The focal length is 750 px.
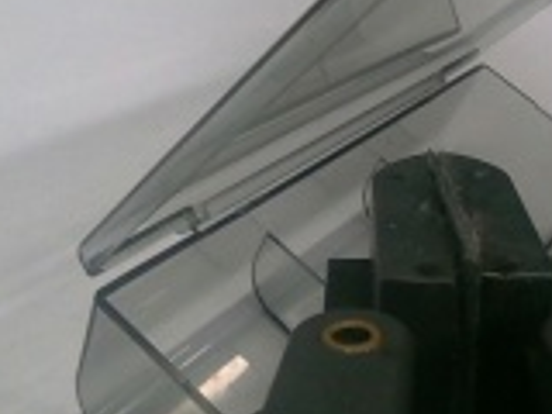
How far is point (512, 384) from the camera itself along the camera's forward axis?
0.238 feet

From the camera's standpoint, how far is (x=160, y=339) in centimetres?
19.9

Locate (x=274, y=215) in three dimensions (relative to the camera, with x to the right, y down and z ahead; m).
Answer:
(0.000, 0.002, 0.203)

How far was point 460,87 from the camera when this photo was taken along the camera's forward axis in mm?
261

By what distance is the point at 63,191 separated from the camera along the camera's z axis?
0.225 meters

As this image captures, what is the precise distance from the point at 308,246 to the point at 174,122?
65 mm

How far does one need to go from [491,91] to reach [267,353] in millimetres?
131

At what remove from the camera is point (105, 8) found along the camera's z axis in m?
0.292

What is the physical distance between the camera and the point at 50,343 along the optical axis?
0.190m

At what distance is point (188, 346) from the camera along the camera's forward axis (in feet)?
0.655

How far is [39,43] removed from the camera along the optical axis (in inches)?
10.48

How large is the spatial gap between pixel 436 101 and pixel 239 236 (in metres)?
0.096

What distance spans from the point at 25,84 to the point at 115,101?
28 millimetres

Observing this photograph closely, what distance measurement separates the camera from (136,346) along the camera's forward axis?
0.146 metres

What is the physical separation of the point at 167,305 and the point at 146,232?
0.043 m

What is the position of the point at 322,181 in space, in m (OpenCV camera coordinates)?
(0.014, -0.007, 0.213)

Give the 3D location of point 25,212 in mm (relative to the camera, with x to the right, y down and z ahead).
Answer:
(-68, 1, 215)
